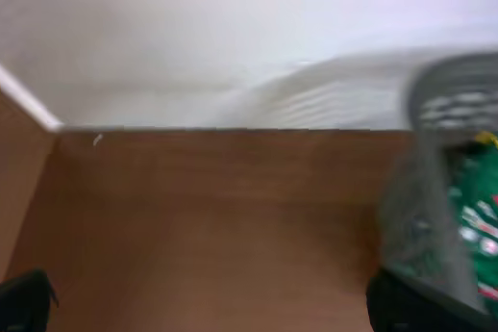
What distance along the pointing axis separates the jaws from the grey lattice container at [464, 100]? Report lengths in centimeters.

26.5 cm

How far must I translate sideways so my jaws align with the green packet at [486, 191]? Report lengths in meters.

right by 0.320 m

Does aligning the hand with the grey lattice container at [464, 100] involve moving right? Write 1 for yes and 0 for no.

1

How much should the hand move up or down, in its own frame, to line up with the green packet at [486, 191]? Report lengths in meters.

down by 0.108 m

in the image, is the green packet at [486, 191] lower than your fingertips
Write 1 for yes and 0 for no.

0

